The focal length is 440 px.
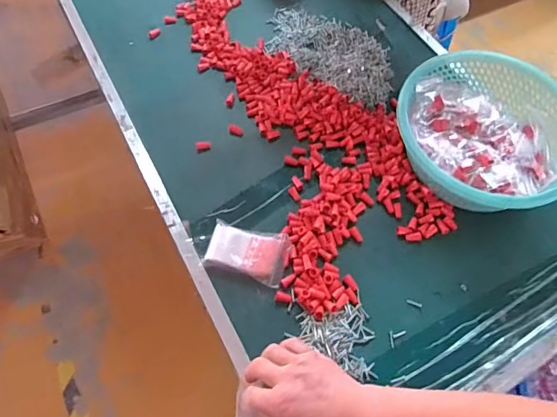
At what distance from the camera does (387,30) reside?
0.839 meters

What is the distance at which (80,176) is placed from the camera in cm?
155.6

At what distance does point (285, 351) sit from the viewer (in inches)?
20.52

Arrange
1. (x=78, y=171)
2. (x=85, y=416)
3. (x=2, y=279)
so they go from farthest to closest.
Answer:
(x=78, y=171) > (x=2, y=279) > (x=85, y=416)

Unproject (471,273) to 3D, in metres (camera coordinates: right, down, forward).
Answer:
(0.279, 0.092, 0.629)

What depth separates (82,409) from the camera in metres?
1.246

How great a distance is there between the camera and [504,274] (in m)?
0.628

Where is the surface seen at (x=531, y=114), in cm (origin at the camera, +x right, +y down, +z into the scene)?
(41.8, -15.6, 69.2)

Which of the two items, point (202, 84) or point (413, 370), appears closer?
point (413, 370)

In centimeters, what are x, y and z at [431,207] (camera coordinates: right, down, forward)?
(23.8, -0.3, 66.7)

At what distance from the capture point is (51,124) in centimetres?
155.9

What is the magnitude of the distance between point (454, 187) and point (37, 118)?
1459 mm

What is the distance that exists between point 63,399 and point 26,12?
4.751ft

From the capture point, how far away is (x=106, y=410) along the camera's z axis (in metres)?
1.257

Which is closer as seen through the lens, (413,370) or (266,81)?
(413,370)

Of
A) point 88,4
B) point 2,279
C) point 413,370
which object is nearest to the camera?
point 413,370

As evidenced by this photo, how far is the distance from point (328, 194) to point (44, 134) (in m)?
1.273

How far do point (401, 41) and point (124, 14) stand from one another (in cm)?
55.0

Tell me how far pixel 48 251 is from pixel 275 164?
1.036 meters

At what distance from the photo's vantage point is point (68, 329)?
1.333m

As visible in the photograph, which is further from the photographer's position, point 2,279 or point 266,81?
point 2,279

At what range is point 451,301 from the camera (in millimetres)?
613

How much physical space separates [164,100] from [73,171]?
0.949 metres
